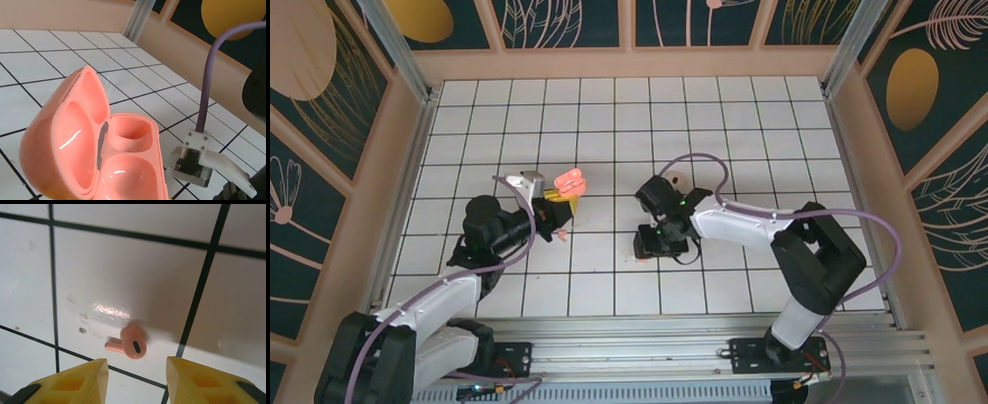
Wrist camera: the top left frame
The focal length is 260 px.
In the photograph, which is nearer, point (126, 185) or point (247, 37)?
point (126, 185)

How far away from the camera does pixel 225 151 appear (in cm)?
54.0

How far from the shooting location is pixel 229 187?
25.7 cm

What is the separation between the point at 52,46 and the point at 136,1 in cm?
39.1

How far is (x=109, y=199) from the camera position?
68 mm

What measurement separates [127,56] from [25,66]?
33.4 centimetres

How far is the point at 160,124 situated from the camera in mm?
516

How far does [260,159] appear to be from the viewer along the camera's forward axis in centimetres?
57.3

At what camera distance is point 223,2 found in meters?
0.763

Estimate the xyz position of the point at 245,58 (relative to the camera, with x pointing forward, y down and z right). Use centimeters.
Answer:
(75.2, -11.3, 31.1)

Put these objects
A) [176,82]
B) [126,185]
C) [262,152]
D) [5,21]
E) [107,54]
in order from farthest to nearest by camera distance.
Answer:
1. [176,82]
2. [107,54]
3. [262,152]
4. [5,21]
5. [126,185]

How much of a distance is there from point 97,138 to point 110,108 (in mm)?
404

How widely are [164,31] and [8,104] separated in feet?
2.036

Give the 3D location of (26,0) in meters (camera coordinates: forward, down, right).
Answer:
(0.573, -0.220, -0.237)

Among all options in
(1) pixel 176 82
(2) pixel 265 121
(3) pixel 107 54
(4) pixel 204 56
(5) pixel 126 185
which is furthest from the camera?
(4) pixel 204 56

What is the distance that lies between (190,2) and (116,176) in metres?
0.825

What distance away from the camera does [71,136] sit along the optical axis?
0.068m

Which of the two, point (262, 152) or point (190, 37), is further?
point (190, 37)

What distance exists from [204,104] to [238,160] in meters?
0.351

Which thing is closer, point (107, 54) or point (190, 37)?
point (107, 54)

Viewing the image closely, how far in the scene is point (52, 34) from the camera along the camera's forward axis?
0.653 meters

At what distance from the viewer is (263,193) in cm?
22.0

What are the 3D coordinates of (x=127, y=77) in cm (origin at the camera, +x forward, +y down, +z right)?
(63.1, -5.3, -1.3)
